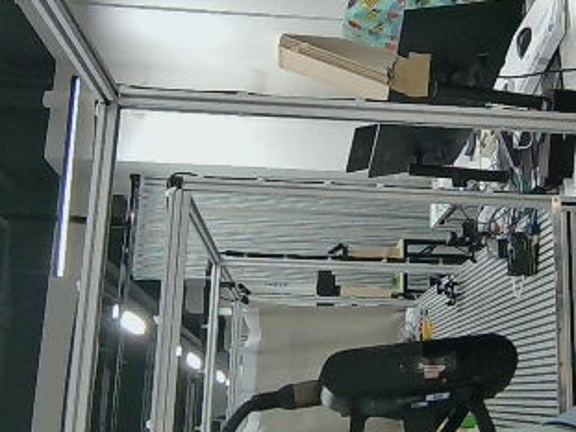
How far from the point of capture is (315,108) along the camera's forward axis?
4.961 ft

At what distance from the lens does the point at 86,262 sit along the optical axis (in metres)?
1.438

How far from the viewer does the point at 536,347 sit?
2.153m

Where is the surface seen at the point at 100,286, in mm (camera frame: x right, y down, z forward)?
(-302, 114, 1438)

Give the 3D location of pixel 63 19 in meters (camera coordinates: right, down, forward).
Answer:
(-0.298, -0.264, 1.179)

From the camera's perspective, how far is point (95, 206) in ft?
4.790

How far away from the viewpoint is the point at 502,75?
2.597 m

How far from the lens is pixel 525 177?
2.332 metres

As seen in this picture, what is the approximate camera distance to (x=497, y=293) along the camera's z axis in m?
2.562

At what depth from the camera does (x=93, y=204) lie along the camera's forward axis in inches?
57.50

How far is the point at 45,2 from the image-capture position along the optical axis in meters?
1.133
